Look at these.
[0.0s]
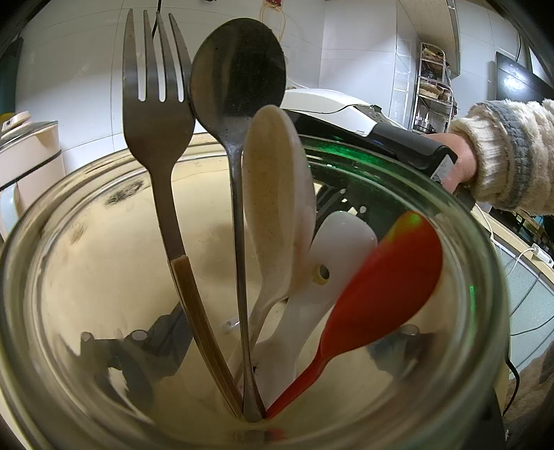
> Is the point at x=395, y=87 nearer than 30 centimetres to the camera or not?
no
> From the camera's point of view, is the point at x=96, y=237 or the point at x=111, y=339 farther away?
point at x=96, y=237
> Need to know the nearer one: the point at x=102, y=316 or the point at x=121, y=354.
point at x=121, y=354
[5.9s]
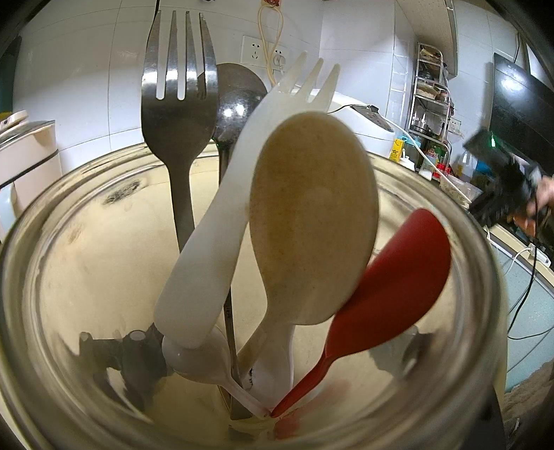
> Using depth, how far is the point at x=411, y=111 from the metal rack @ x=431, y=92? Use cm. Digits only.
13.7
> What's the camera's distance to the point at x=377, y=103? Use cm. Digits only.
53.9
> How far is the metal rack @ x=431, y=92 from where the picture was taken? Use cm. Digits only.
58.6
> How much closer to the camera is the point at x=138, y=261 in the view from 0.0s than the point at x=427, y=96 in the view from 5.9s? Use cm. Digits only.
39.3
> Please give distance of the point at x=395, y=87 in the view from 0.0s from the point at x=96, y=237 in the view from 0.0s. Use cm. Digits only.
80.7
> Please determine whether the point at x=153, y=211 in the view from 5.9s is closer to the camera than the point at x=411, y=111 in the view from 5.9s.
yes
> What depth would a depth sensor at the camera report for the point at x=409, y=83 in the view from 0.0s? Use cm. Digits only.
58.6
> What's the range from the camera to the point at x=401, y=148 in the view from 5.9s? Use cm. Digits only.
61.2
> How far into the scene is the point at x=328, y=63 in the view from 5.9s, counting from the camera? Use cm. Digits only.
58.8
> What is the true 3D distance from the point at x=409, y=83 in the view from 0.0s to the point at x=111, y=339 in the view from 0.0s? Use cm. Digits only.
102.9
